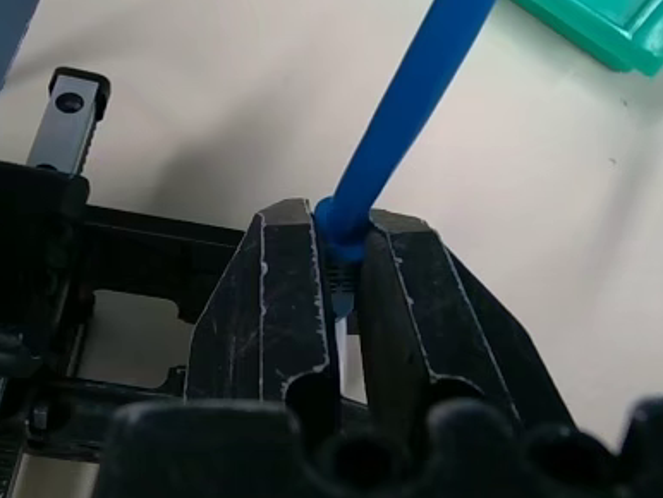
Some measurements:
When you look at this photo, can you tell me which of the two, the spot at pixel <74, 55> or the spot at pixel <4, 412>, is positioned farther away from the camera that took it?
The spot at pixel <74, 55>.

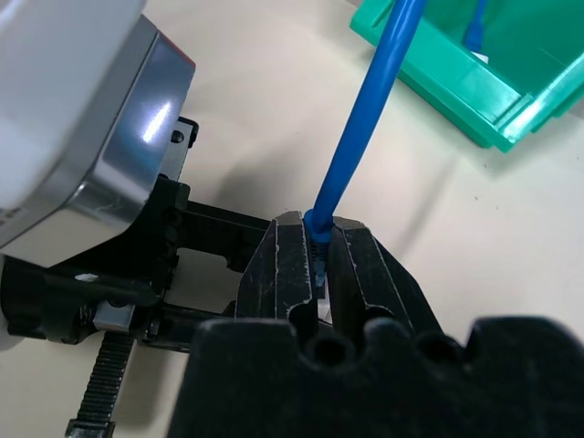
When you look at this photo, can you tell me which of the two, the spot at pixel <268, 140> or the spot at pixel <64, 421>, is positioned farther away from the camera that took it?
The spot at pixel <268, 140>.

